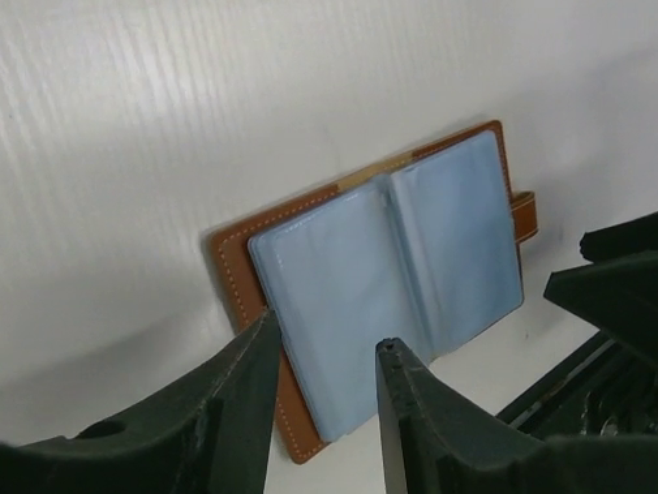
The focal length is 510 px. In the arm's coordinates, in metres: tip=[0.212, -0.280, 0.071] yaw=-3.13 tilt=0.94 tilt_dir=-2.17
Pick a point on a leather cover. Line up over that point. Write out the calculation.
Leather cover: at (229, 243)
Where the gripper would land: (248, 319)
Error right in the picture ≈ -0.007 m
Error up in the picture ≈ 0.028 m
Picture right, in the arm's axes = (cos(yaw), sin(yaw)) = (cos(-3.13), sin(-3.13)) = (-1.000, -0.012)
Picture up, in the arm's axes = (-sin(yaw), cos(yaw)) = (0.012, -1.000)
Move = error right * picture right + error up * picture up = -0.007 * (-1.000, -0.012) + 0.028 * (0.012, -1.000) = (0.007, -0.028) m
Goal = tip + move = (0.212, -0.280) + (0.007, -0.028) = (0.219, -0.308) m
Length of the move = sqrt(0.007^2 + (-0.028)^2) = 0.029 m
Lined up before moving (within 0.02 m)? 0.029 >= 0.02, so no
